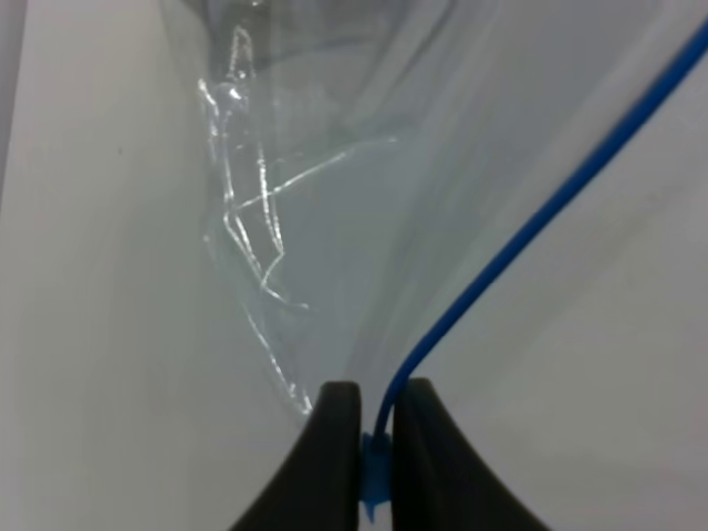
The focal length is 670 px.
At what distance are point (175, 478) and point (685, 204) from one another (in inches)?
7.16

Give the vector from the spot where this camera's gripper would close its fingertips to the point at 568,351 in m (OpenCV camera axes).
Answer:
(0.046, -0.011, 0.037)

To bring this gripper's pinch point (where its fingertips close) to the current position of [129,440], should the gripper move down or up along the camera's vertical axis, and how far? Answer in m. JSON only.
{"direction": "down", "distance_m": 0.032}

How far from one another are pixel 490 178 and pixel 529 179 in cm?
1.1

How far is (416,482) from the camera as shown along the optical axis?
94mm

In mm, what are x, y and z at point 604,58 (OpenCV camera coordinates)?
(56, -48, 155)

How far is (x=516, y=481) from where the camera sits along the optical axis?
170 millimetres

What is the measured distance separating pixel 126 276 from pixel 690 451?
0.615 feet

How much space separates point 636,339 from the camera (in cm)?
15.3

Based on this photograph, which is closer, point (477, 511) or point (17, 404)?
point (477, 511)

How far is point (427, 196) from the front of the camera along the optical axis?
0.637 feet

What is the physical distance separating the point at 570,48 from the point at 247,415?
0.474ft

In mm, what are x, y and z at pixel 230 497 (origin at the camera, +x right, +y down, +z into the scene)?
(-42, 74, 221)

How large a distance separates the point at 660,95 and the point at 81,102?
20.1 cm

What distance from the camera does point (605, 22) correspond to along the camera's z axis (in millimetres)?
155

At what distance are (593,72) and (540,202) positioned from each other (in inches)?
1.32

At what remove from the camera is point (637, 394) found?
15.3 cm

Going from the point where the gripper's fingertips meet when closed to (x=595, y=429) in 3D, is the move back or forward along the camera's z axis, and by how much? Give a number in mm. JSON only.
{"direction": "forward", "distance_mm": 35}

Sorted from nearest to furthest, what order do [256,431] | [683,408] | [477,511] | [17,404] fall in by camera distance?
[477,511] < [683,408] < [256,431] < [17,404]

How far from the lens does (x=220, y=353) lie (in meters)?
0.227

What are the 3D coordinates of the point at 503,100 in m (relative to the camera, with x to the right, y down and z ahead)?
(0.037, -0.044, 0.175)

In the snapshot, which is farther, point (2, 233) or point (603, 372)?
point (2, 233)

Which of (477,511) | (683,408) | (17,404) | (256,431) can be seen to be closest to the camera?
(477,511)

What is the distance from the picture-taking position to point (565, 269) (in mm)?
161

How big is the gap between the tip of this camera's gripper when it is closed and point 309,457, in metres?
0.032

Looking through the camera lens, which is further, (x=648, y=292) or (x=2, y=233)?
(x=2, y=233)

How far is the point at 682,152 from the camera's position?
147 mm
